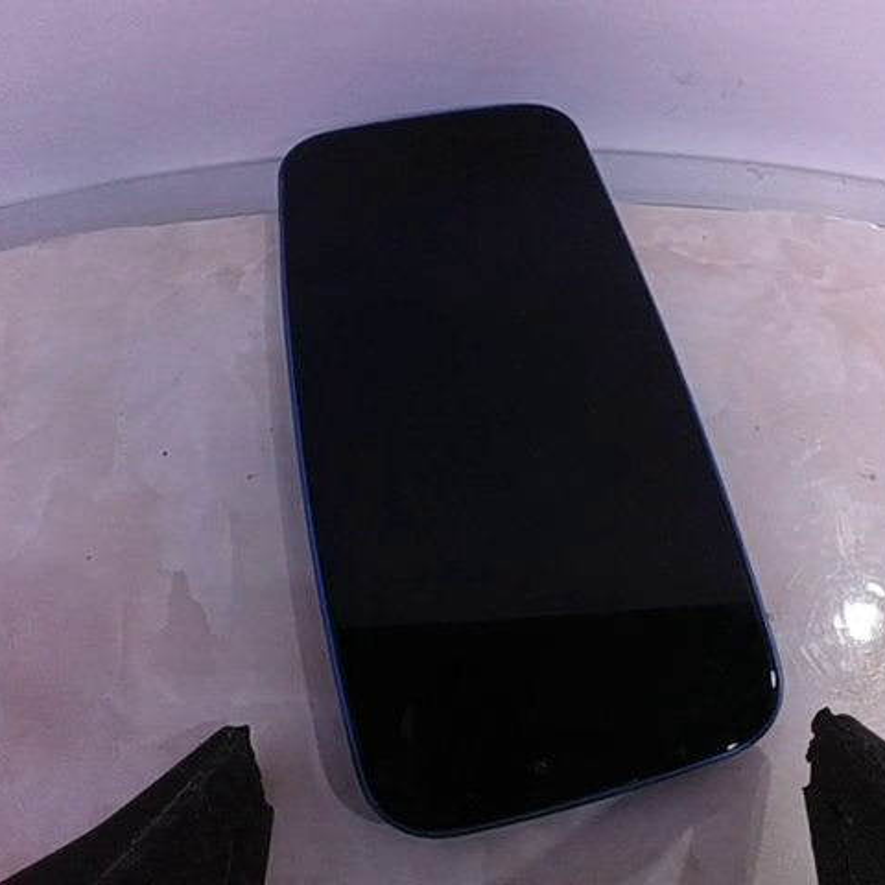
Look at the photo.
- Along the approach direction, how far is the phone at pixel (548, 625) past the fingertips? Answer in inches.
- 0.6 in.
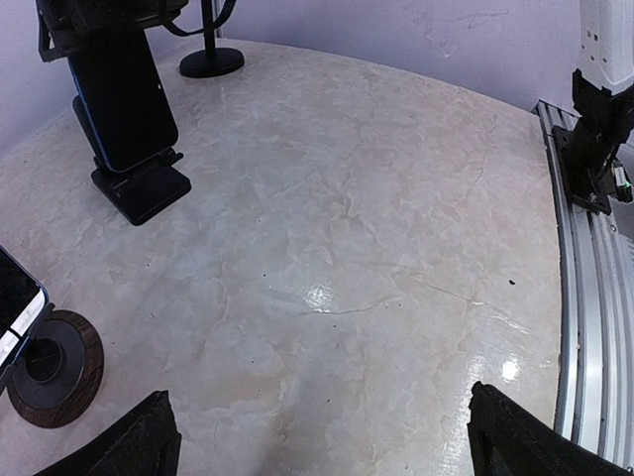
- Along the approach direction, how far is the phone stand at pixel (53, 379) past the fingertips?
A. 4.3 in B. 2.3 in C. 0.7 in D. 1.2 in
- B
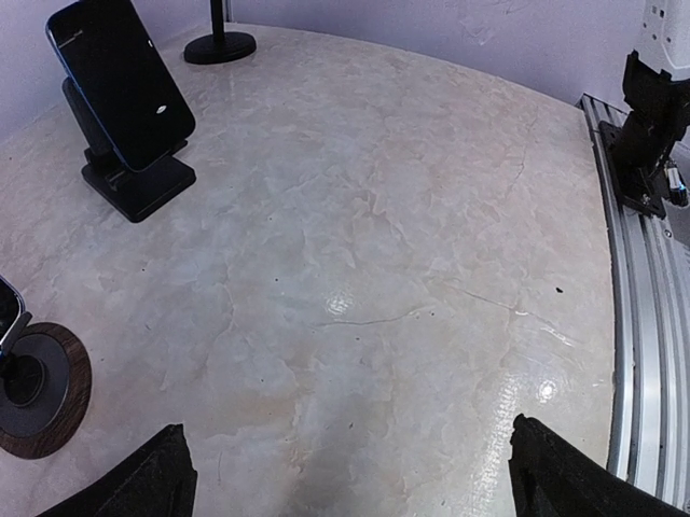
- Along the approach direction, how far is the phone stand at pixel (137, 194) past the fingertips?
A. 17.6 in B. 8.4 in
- B
